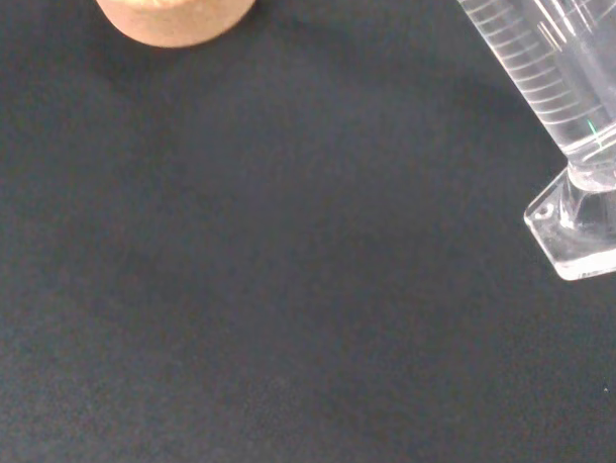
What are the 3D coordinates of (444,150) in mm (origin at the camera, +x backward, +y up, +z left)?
(-256, 34, -57)

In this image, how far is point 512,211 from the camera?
0.808ft

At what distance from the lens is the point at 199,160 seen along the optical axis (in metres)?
0.26

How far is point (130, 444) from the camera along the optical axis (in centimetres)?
23.0

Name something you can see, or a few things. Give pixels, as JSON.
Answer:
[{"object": "cork ring", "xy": [171, 12]}]

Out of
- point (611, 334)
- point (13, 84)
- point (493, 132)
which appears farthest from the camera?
point (13, 84)

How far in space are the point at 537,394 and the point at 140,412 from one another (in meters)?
0.15

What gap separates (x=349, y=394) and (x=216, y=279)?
2.71 inches

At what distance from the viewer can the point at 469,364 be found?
231 mm

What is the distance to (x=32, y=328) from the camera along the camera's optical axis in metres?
0.25

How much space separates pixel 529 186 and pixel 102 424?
190 millimetres

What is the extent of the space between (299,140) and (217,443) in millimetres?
125

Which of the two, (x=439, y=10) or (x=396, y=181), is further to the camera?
(x=439, y=10)

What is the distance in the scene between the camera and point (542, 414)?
22.4cm

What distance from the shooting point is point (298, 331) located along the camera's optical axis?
0.24 meters

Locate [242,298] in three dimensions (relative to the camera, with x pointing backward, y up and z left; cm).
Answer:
(-24.4, -2.7, 2.6)

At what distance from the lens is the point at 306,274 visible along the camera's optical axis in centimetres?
24.5

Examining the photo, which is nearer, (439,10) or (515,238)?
(515,238)
